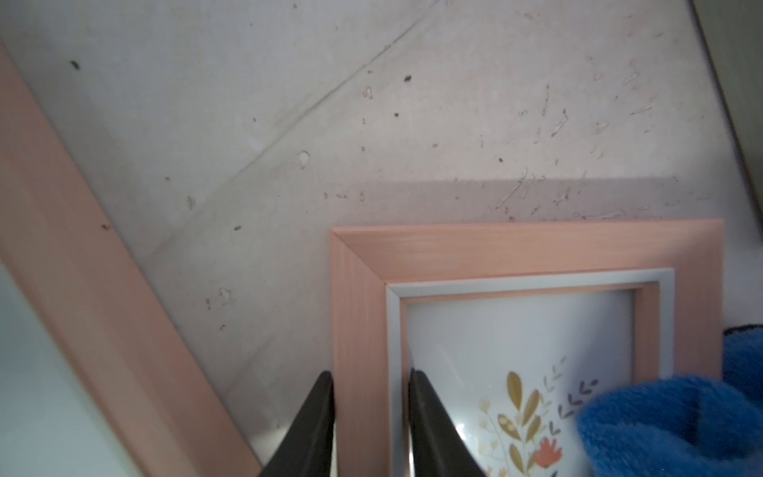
(1) Please report the left/right offset of the blue cloth at <679, 426> from the gripper. Reply in plain English.
Solution: Laterally, the blue cloth at <679, 426> lies away from the gripper tips by 10.7 centimeters right.
(2) Should the gripper go up or down in the onboard camera view so it's aimed squarely at the blue cloth at <679, 426>? Reply in plain English.
Solution: In the wrist camera image, pointing straight at the blue cloth at <679, 426> requires the gripper to move down.
